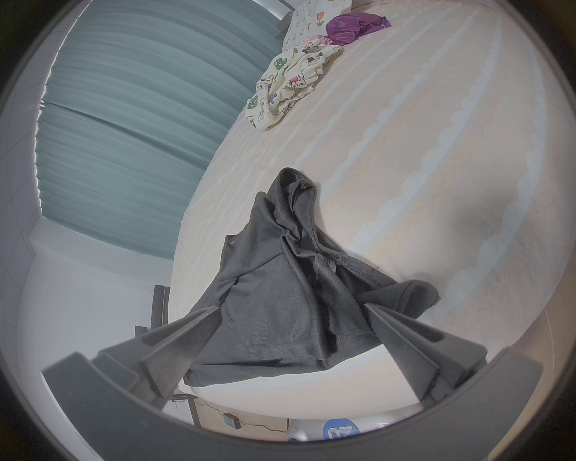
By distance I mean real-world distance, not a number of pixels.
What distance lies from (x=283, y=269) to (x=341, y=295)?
76 mm

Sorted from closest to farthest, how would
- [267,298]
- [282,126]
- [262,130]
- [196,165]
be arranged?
[267,298] < [282,126] < [262,130] < [196,165]

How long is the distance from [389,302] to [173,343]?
4.48 inches

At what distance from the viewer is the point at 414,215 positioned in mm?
97

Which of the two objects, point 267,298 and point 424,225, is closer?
point 424,225

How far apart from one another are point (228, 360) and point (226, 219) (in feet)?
0.972

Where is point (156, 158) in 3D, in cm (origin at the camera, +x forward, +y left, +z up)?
(117.3, 131.1, 71.9)

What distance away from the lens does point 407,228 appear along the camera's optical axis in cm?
10.0

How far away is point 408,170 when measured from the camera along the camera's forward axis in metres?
0.107

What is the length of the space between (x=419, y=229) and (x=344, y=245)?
0.064m

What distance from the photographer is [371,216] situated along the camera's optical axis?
12.4cm

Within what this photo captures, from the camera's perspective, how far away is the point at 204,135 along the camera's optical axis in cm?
123.6

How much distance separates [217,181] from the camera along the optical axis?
2.011 ft

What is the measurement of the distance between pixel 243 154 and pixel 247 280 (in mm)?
403

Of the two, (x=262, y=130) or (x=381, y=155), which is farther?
(x=262, y=130)

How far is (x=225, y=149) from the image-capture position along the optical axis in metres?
0.787

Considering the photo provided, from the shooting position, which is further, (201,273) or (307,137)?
(201,273)

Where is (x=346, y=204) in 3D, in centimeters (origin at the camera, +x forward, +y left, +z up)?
(14.7, -5.8, 2.6)

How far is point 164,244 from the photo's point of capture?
6.240 feet

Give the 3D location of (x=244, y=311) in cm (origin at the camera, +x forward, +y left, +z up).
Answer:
(19.2, 5.8, -10.8)

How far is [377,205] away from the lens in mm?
123

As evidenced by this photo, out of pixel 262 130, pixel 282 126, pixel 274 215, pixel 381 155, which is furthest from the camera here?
pixel 262 130
